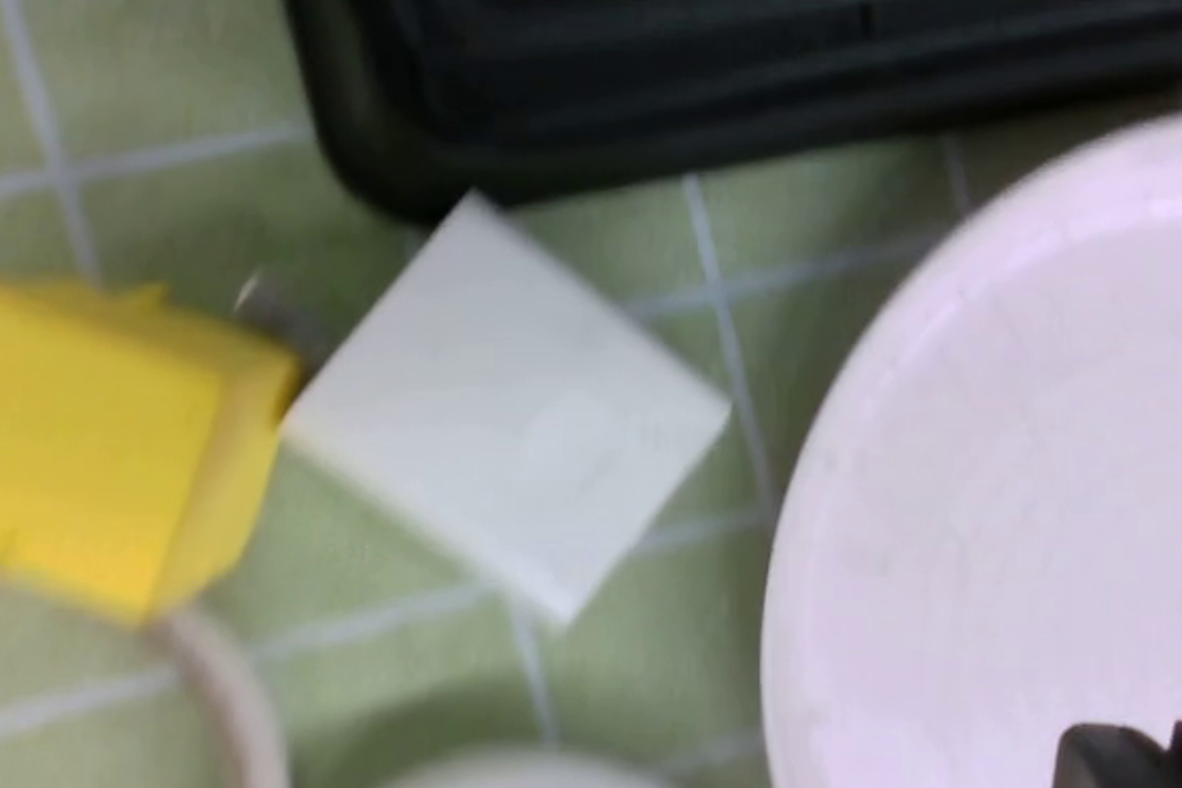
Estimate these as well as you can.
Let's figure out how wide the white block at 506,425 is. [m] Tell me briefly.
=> About 0.059 m.
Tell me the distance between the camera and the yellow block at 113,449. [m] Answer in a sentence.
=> I'd estimate 0.181 m.
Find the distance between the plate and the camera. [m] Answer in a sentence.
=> It's roughly 0.256 m from the lens.
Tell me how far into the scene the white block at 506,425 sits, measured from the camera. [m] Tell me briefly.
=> Looks like 0.217 m.
